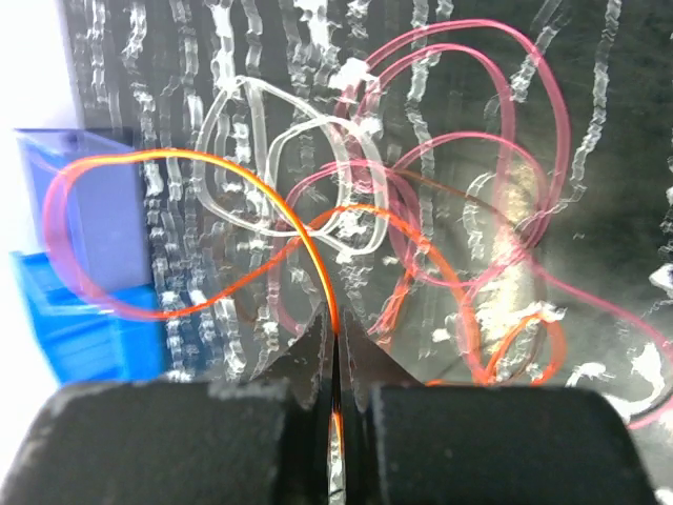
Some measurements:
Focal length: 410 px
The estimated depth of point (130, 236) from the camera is 480 mm.
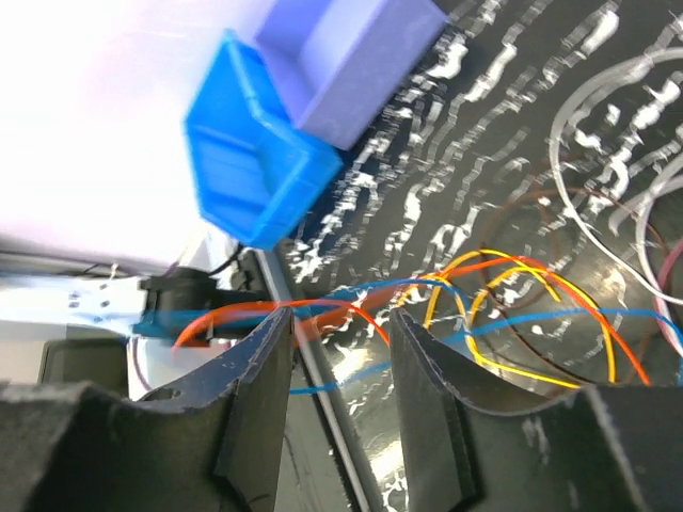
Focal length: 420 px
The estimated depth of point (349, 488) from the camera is 389 mm.
